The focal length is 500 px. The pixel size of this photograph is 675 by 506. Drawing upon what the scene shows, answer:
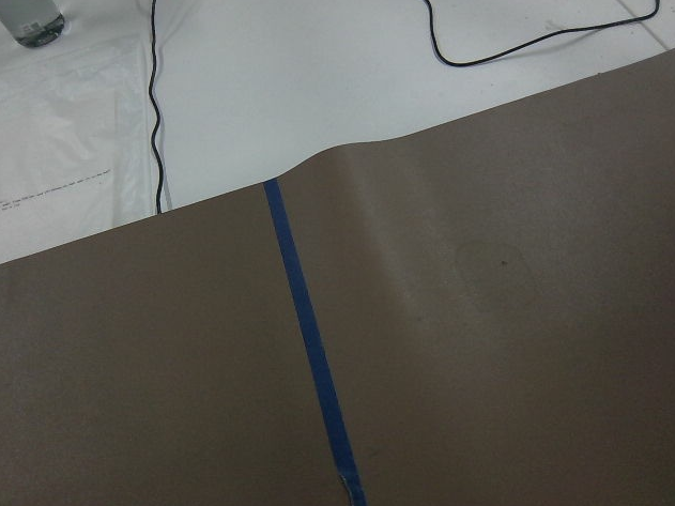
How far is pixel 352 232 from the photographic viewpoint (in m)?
0.319

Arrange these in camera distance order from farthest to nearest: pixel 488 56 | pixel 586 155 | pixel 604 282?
1. pixel 488 56
2. pixel 586 155
3. pixel 604 282

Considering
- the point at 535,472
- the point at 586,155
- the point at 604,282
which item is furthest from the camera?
the point at 586,155

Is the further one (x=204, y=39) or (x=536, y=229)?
(x=204, y=39)

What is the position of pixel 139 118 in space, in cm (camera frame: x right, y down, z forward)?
(-22.3, -15.2, 56.2)

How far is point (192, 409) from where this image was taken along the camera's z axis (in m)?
0.279

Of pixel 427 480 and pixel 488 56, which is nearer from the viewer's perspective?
pixel 427 480

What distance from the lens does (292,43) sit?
590mm

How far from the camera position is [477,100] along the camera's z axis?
1.650 ft

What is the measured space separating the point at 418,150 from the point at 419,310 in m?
0.119

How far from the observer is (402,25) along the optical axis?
1.893ft

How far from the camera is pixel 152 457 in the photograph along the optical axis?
26.9 centimetres

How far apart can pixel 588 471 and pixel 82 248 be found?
0.334 meters

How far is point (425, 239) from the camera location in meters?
0.309

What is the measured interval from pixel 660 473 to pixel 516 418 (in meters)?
0.066

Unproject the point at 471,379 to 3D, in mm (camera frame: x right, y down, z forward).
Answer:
(71, 67, 263)

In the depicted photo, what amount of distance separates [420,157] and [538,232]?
0.093 meters

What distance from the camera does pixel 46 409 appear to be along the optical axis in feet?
0.958

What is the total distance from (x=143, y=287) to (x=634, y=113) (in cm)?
34.4

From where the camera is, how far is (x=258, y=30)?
0.612 m

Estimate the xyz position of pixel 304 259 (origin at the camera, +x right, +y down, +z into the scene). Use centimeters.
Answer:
(-2.1, 0.4, 31.5)

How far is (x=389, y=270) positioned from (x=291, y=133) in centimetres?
26.7

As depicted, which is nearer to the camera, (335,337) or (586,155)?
(335,337)
